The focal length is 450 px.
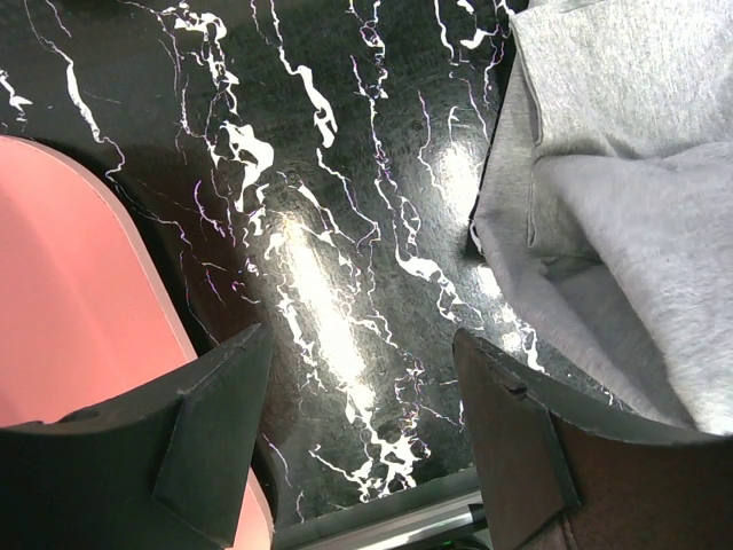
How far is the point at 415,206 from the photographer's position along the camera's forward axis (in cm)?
30.8

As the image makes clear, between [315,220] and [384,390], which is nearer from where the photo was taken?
[315,220]

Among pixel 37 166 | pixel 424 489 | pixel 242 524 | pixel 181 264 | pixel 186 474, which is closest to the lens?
pixel 186 474

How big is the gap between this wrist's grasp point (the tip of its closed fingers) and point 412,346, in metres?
0.191

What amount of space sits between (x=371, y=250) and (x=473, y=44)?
148 millimetres

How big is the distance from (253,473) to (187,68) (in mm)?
290

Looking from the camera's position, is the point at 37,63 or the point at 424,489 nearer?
the point at 37,63

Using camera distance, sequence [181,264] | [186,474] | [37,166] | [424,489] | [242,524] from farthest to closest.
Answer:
[424,489]
[242,524]
[181,264]
[37,166]
[186,474]

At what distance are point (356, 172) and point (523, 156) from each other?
0.373 ft

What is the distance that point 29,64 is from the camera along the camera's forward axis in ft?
0.909

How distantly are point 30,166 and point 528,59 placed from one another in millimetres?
315

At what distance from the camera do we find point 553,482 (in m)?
0.073

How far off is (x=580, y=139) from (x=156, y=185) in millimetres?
280

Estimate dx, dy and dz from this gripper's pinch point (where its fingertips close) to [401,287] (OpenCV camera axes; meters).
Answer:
(0.026, -0.014, 0.173)

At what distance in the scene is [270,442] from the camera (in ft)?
1.154

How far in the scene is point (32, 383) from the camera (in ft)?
0.989

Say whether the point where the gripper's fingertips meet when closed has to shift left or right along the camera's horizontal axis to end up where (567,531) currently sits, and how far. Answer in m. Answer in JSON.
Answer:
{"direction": "right", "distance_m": 0.034}

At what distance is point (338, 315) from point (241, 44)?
0.190 meters

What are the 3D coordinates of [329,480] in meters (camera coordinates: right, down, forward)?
(-0.032, 0.164, 0.363)

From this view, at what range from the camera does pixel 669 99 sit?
28.1cm

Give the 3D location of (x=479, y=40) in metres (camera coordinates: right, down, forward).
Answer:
(0.071, -0.152, 0.282)

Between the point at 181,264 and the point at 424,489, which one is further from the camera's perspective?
the point at 424,489

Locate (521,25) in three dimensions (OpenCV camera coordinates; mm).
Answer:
(97, -160, 279)

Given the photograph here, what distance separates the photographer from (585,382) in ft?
1.143

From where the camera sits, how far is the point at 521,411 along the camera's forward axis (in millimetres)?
88

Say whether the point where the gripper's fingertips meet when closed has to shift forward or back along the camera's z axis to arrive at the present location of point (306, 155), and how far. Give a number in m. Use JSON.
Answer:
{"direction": "forward", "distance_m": 0.148}

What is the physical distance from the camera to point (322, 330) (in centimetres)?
32.9
